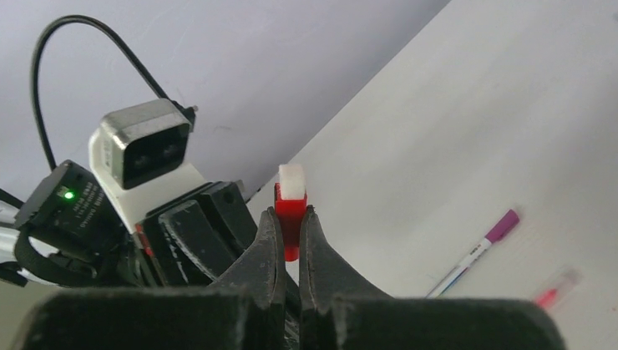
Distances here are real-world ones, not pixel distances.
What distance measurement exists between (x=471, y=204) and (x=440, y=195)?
4.1 cm

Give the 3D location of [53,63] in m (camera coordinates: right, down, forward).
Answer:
(-0.399, -0.175, 0.546)

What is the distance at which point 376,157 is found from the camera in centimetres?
57.6

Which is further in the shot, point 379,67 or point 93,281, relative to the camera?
point 379,67

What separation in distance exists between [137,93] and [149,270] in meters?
0.50

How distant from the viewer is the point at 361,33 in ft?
2.40

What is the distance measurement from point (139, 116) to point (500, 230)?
0.37 m

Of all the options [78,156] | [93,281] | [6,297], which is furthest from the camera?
[6,297]

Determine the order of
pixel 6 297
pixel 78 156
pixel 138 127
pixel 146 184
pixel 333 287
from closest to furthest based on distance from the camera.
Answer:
pixel 333 287 → pixel 138 127 → pixel 146 184 → pixel 78 156 → pixel 6 297

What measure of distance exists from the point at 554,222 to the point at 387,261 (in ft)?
0.60

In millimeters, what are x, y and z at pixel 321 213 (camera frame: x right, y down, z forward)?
(20, 61, 576)

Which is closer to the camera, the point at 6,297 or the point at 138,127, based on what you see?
the point at 138,127

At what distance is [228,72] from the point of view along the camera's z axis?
66.1 centimetres

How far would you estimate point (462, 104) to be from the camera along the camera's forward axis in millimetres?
531

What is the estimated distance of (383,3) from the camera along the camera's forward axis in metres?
0.72

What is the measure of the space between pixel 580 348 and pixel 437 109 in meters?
0.35

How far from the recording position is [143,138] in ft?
0.60

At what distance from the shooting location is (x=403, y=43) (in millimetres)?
781

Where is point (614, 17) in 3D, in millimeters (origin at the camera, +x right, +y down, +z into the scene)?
(384, -198, 465)

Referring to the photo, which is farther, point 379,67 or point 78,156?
point 379,67

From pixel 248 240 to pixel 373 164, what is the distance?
1.267ft

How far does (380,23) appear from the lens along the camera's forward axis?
73.8 cm

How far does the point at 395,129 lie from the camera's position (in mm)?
587
